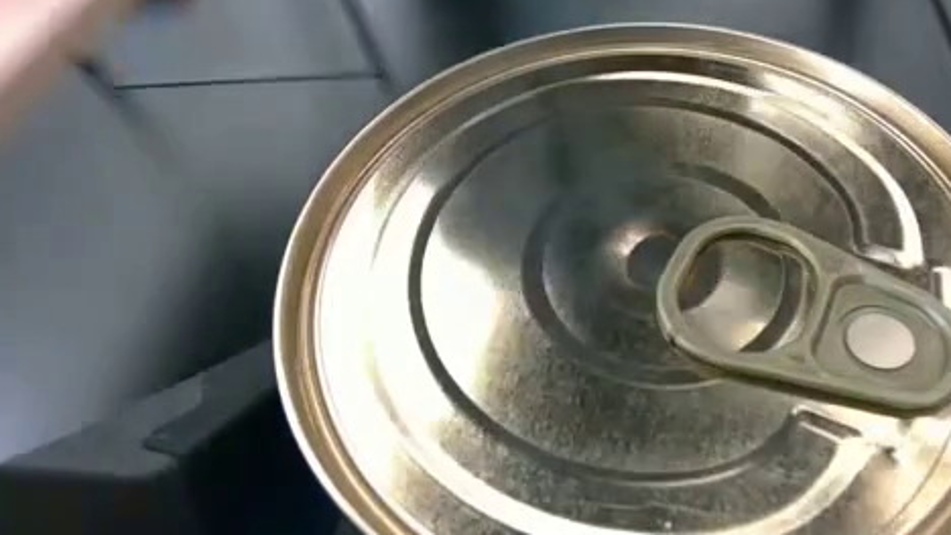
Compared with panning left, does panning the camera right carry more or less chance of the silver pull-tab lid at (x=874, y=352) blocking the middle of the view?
More.
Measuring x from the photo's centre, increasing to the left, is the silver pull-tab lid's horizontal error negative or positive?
Negative.
